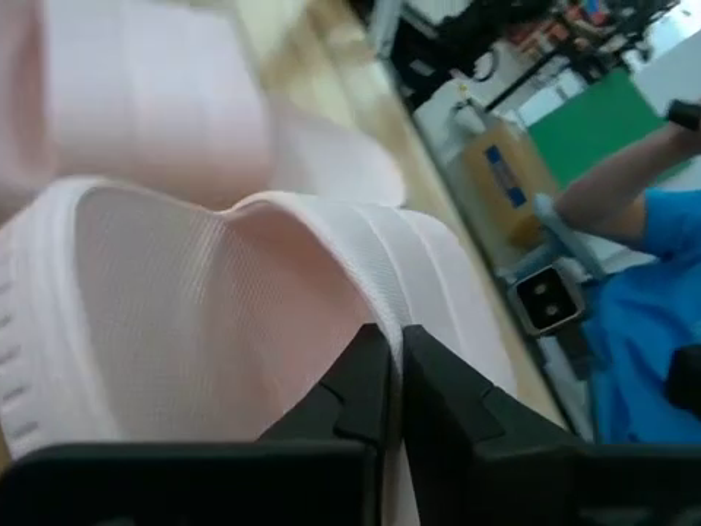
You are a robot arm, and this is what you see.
### Estimate the distance that separates the blue shirt at pixel (676, 292) and pixel (400, 259). Measure in cm. Leave out the unit.
93.5

### How far does the blue shirt at pixel (676, 292) lie from the point of view of this shot in cm? Leave out the unit.
85.1

### Does pixel (440, 430) lie farther from the camera than pixel (561, 174)?
No

